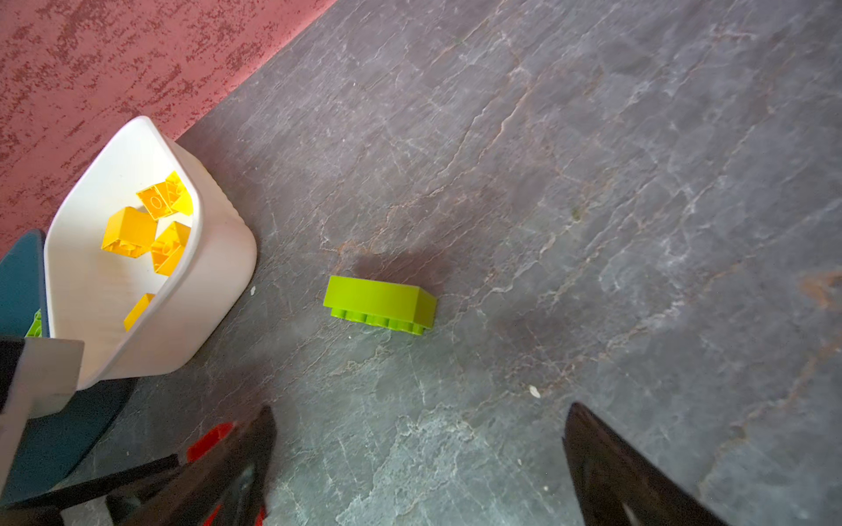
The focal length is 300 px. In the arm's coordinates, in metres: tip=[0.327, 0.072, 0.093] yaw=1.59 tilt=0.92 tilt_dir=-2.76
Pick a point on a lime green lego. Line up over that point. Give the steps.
Lime green lego: at (399, 307)
Where the gripper would land: (476, 404)
Error right in the image ≈ -0.032 m
Error up in the image ≈ 0.047 m
Image right, in the arm's axes = (cos(yaw), sin(yaw)) = (cos(1.59), sin(1.59)) = (-0.019, 1.000)
Image up, in the arm's axes = (-sin(yaw), cos(yaw)) = (-1.000, -0.019)
Move = error right × image right + error up × image up = -0.032 × (-0.019, 1.000) + 0.047 × (-1.000, -0.019) = (-0.046, -0.033) m
Goal = tip + move = (0.327, 0.072) + (-0.046, -0.033) = (0.281, 0.039) m
Length of the move = √((-0.046)² + (-0.033)²) = 0.057 m
Lined up before moving (within 0.02 m)? 0.057 ≥ 0.02, so no
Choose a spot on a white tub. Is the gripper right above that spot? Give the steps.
White tub: at (98, 282)
Where the gripper would land: (476, 404)
Error right in the image ≈ -0.366 m
Error up in the image ≈ 0.098 m
Image right, in the arm's axes = (cos(yaw), sin(yaw)) = (cos(1.59), sin(1.59)) = (-0.019, 1.000)
Image up, in the arm's axes = (-sin(yaw), cos(yaw)) = (-1.000, -0.019)
Move = error right × image right + error up × image up = -0.366 × (-0.019, 1.000) + 0.098 × (-1.000, -0.019) = (-0.091, -0.368) m
Goal = tip + move = (0.327, 0.072) + (-0.091, -0.368) = (0.236, -0.296) m
Length of the move = √((-0.091)² + (-0.368)²) = 0.379 m
Lined up (within 0.02 m)? 0.379 ≥ 0.02, so no
